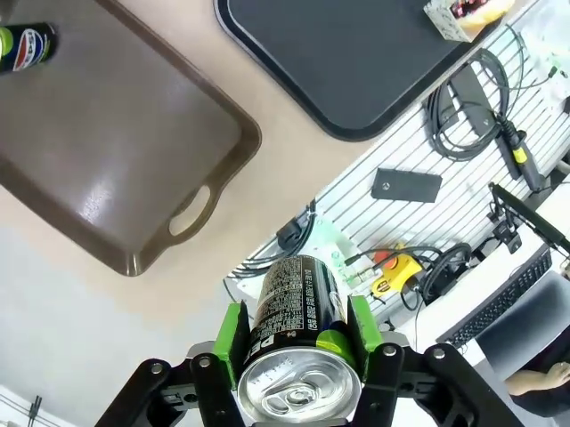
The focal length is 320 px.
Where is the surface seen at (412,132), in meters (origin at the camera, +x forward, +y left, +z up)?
(0.564, -0.242, 0.160)

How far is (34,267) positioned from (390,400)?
570mm

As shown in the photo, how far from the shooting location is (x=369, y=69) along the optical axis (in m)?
0.349

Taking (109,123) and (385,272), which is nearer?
(109,123)

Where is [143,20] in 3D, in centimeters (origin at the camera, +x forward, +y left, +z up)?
(28.1, 15.3, 21.4)

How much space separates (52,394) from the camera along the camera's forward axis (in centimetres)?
173.2

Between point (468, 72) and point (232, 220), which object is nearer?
point (232, 220)

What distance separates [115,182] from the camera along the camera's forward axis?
0.372 meters

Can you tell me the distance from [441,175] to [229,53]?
1.653 ft

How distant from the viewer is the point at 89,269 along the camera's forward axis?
438 millimetres

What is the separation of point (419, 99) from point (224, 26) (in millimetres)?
250

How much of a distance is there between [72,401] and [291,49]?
275.0cm

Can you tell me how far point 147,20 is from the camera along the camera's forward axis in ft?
0.922

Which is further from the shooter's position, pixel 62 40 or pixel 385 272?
pixel 385 272

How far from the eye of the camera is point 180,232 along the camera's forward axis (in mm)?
401

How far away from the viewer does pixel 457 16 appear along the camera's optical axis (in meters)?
0.271

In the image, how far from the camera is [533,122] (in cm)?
58.3

